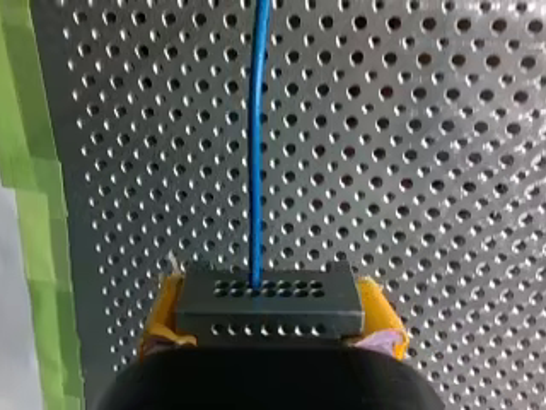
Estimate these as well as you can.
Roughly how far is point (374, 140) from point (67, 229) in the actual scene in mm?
Between point (374, 140) and point (67, 229), the distance is 247 millimeters.
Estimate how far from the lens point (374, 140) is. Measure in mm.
The camera's distance to point (374, 140) comes out to 345 millimeters.
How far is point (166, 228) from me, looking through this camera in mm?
In camera coordinates, point (166, 228) has a depth of 393 millimeters.
